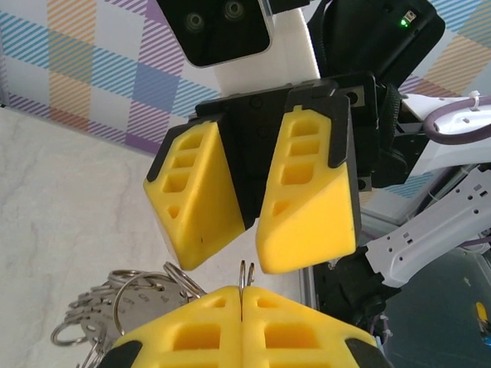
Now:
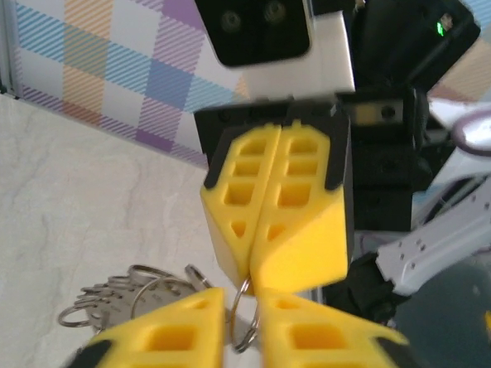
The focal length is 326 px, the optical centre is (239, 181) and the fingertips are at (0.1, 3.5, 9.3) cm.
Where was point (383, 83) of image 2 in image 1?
[347, 72]
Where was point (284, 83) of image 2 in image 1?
[253, 77]
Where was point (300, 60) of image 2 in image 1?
[265, 55]
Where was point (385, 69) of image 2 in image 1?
[355, 61]
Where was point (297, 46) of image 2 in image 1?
[259, 41]
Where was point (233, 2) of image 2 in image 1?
[194, 3]
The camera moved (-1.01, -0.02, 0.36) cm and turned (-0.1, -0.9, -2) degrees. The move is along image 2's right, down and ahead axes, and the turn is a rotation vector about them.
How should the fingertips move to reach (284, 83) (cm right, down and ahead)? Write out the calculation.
Same point in image 1: (253, 77)
Lens distortion: small
With the camera's turn undone = (253, 77) rotated by (0.1, 0.9, 2) degrees = (262, 77)
Shift in x = 262 − 284 = -22 px
Pixels from centre = 262 − 239 = 23 px
Depth = (focal length × move right − pixels from centre × move ahead) ÷ shift = (326 × (-1.01) − 23 × 0.36) ÷ (-22) = (-329.26 − 8.28) ÷ (-22) = -337.54 ÷ (-22) = 15.3 cm
Right of the camera = (x − centre x) × depth ÷ focal length = (284 − 239) × 15.3 ÷ 326 = 2.1 cm
Down from the camera = (y − centre y) × depth ÷ focal length = (83 − 181) × 15.3 ÷ 326 = -4.6 cm
Offset = (right, down, depth) − fingertips = (2.1, -4.6, 15.3) − (0.1, 3.5, 9.3) = (2.0, -8.1, 6.0) cm
Between the fingers? no
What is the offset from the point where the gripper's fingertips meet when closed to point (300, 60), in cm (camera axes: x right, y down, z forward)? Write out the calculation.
Same point in image 1: (265, 55)
Lens distortion: small
With the camera's turn undone = (265, 55) rotated by (0.1, 0.9, 2) degrees = (275, 55)
Shift in x = 275 − 300 = -25 px
Pixels from centre = 275 − 239 = 36 px
Depth = (focal length × move right − pixels from centre × move ahead) ÷ shift = (326 × (-1.01) − 36 × 0.36) ÷ (-25) = (-329.26 − 12.96) ÷ (-25) = -342.22 ÷ (-25) = 13.7 cm
Right of the camera = (x − centre x) × depth ÷ focal length = (300 − 239) × 13.7 ÷ 326 = 2.6 cm
Down from the camera = (y − centre y) × depth ÷ focal length = (60 − 181) × 13.7 ÷ 326 = -5.1 cm
Offset = (right, down, depth) − fingertips = (2.6, -5.1, 13.7) − (0.1, 3.5, 9.3) = (2.5, -8.6, 4.4) cm
Between the fingers? no
